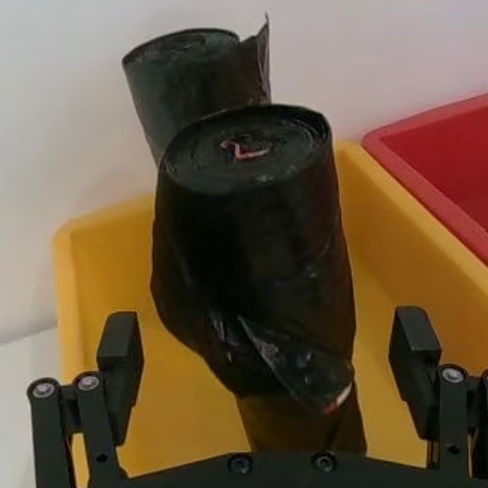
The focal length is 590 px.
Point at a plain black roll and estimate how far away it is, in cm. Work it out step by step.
Pixel: (186, 75)
Endpoints: (136, 107), (268, 58)
Span in pixels = sqrt((268 - 136)^2 + (107 - 58)^2) = 141 px
Real span: about 5.9 cm
Distance from the camera = focal length * real span / span in pixels = 590 * 5.9 / 141 = 24.7 cm
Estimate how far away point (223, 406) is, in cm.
29.8
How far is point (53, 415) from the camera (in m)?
0.143
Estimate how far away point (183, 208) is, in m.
0.160
